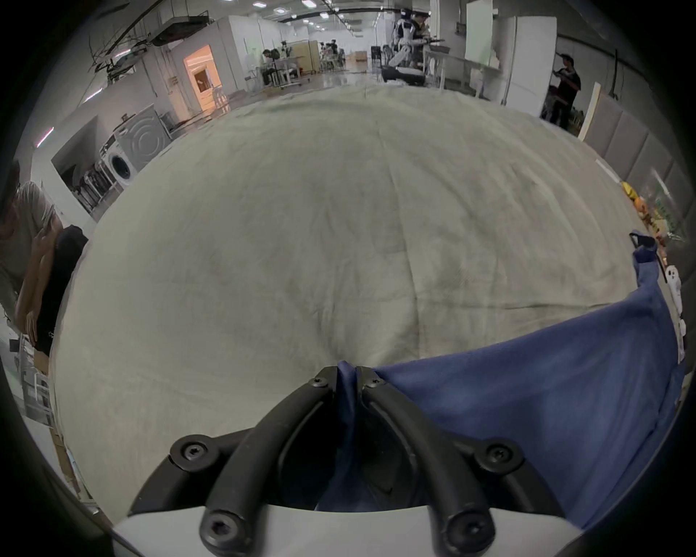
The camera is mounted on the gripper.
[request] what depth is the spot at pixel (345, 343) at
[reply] Roughly 10.6 centimeters.
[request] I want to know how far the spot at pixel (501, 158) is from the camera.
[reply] Roughly 19.3 centimeters.
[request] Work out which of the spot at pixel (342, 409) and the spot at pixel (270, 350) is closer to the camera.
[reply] The spot at pixel (342, 409).
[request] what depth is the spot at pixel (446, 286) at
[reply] Roughly 11.6 centimeters.
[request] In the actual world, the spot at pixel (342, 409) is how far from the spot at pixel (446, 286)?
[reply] Roughly 8.9 centimeters.
